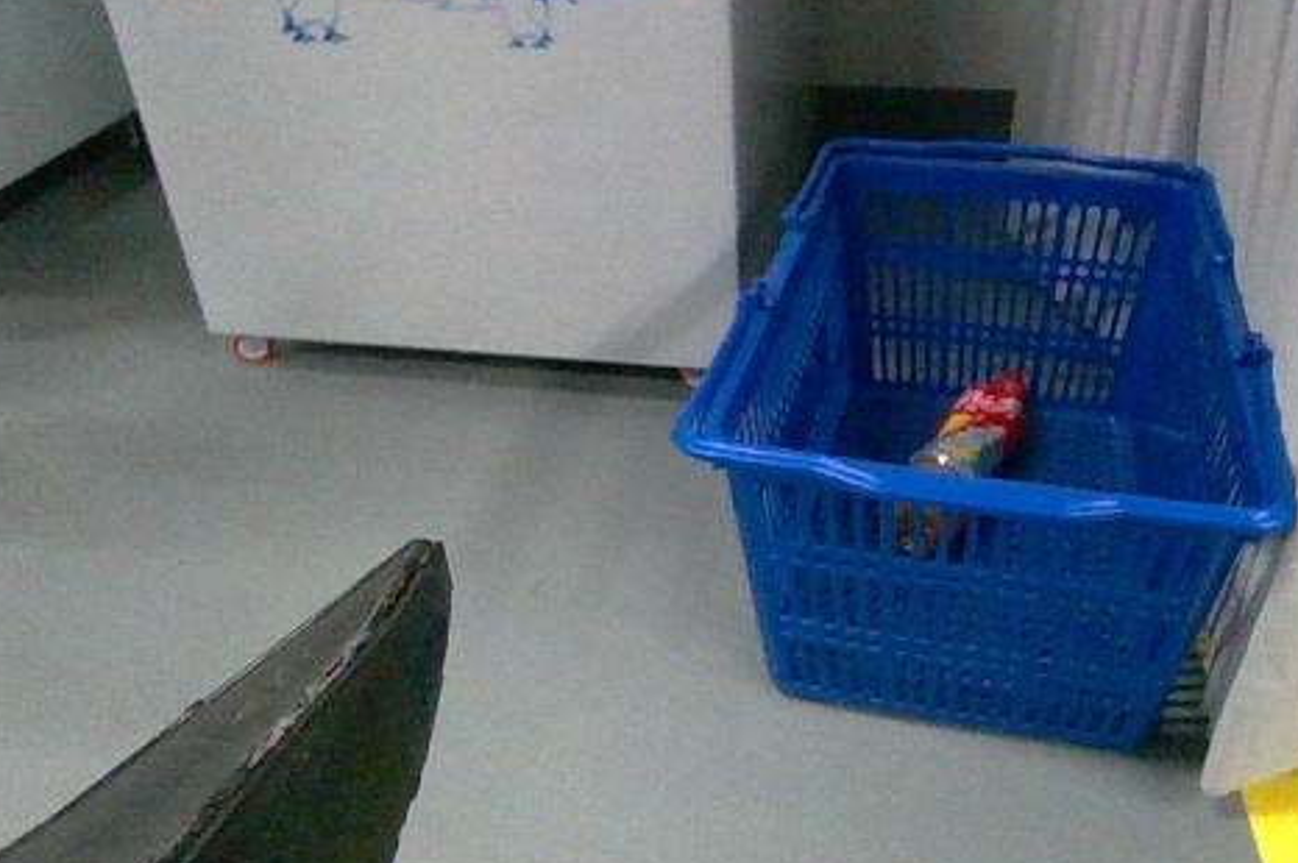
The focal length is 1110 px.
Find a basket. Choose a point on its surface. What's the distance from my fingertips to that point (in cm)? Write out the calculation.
Where the fingertips would meet: pixel (890, 585), depth ≈ 10.0 cm
Basket: pixel (984, 616), depth ≈ 66.6 cm
Forward = object depth - fingertip depth = 66.6 - 10.0 = 56.6 cm
Right of the fingertips ≈ 10.1 cm
Down from the fingertips ≈ 14.6 cm
Distance = sqrt(forward^2 + right^2 + down^2) = sqrt(56.6^2 + 10.1^2 + 14.6^2) = 59.3 cm
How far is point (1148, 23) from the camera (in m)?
0.898
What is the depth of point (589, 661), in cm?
77.0
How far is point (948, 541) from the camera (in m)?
0.630
